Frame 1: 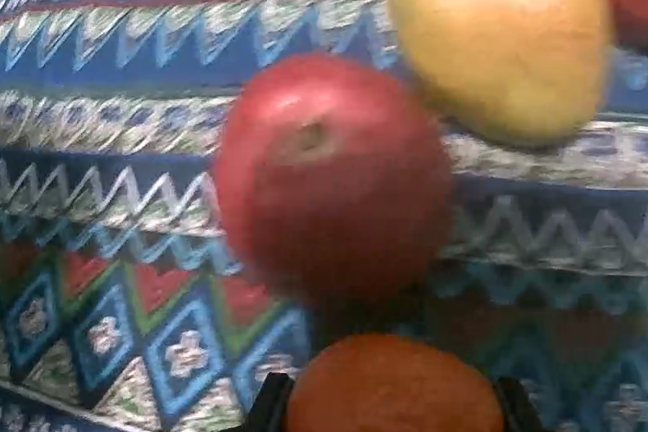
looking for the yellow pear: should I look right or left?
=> right
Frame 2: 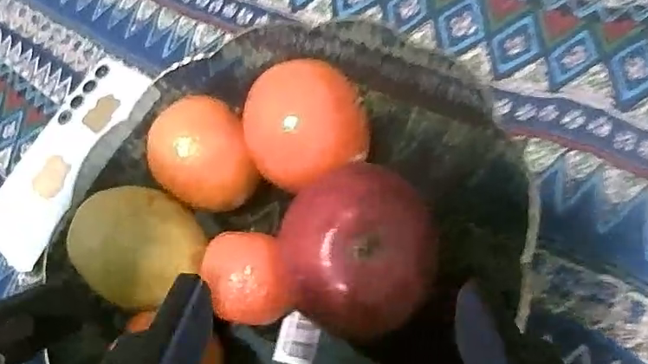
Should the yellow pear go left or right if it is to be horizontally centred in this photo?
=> right
